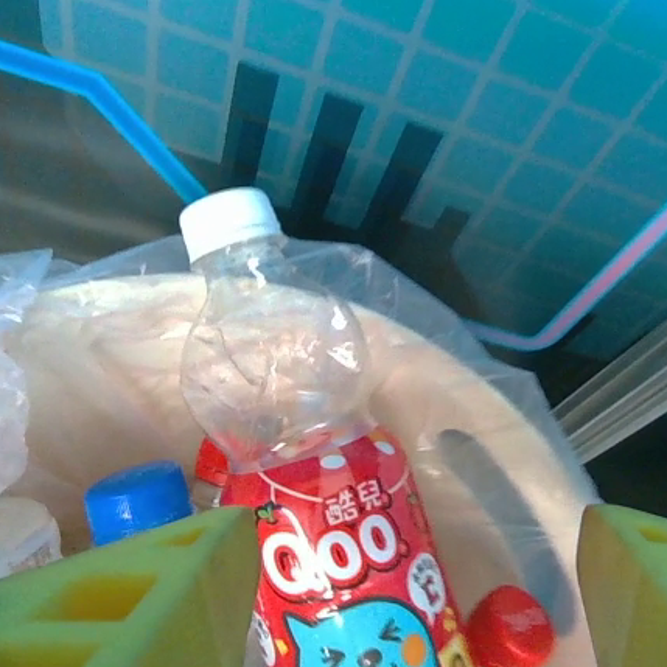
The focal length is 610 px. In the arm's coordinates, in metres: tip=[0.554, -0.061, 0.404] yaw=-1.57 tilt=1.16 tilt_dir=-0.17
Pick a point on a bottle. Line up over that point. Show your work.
Bottle: at (353, 600)
Going straight down, the gripper lands at: (281, 646)
Error right in the picture ≈ 0.016 m
Error up in the picture ≈ 0.010 m
Picture right, in the arm's axes = (cos(yaw), sin(yaw)) = (cos(-1.57), sin(-1.57)) = (0.001, -1.000)
Picture up, in the arm's axes = (-sin(yaw), cos(yaw)) = (1.000, 0.001)
Move = error right × picture right + error up × picture up = 0.016 × (0.001, -1.000) + 0.010 × (1.000, 0.001) = (0.010, -0.016) m
New position = tip + move = (0.554, -0.061) + (0.010, -0.016) = (0.564, -0.077) m
Length of the move = √(0.010² + (-0.016)²) = 0.019 m
Lined up before moving (within 0.02 m)? 0.019 < 0.02, so yes
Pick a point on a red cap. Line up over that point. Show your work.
Red cap: at (509, 630)
Going straight down, the gripper lands at: (281, 646)
Error right in the picture ≈ 0.086 m
Error up in the picture ≈ 0.014 m
Picture right, in the arm's axes = (cos(yaw), sin(yaw)) = (cos(-1.57), sin(-1.57)) = (0.001, -1.000)
Picture up, in the arm's axes = (-sin(yaw), cos(yaw)) = (1.000, 0.001)
Move = error right × picture right + error up × picture up = 0.086 × (0.001, -1.000) + 0.014 × (1.000, 0.001) = (0.014, -0.086) m
New position = tip + move = (0.554, -0.061) + (0.014, -0.086) = (0.568, -0.147) m
Length of the move = √(0.014² + (-0.086)²) = 0.087 m
Lined up before moving (within 0.02 m)? 0.087 ≥ 0.02, so no
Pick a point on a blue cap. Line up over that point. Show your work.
Blue cap: at (143, 498)
Going straight down, the gripper lands at: (281, 646)
Error right in the picture ≈ -0.046 m
Error up in the picture ≈ 0.041 m
Picture right, in the arm's axes = (cos(yaw), sin(yaw)) = (cos(-1.57), sin(-1.57)) = (0.001, -1.000)
Picture up, in the arm's axes = (-sin(yaw), cos(yaw)) = (1.000, 0.001)
Move = error right × picture right + error up × picture up = -0.046 × (0.001, -1.000) + 0.041 × (1.000, 0.001) = (0.041, 0.046) m
New position = tip + move = (0.554, -0.061) + (0.041, 0.046) = (0.595, -0.015) m
Length of the move = √(0.041² + 0.046²) = 0.062 m
Lined up before moving (within 0.02 m)? 0.062 ≥ 0.02, so no
